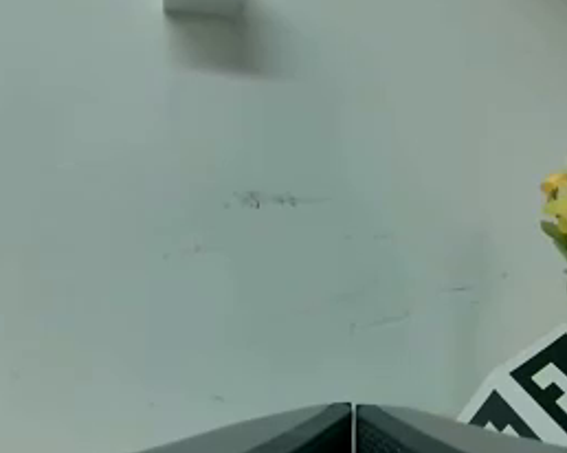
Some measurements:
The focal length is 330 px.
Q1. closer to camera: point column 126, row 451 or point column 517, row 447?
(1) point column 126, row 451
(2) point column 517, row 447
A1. (2)

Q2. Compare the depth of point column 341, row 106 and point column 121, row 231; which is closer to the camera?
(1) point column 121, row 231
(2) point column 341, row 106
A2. (1)

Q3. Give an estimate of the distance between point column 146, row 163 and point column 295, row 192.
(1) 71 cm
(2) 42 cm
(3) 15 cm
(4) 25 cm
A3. (3)

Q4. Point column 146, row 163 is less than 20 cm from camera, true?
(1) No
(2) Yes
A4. (1)

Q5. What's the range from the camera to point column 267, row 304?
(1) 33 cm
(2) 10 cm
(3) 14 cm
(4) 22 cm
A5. (1)

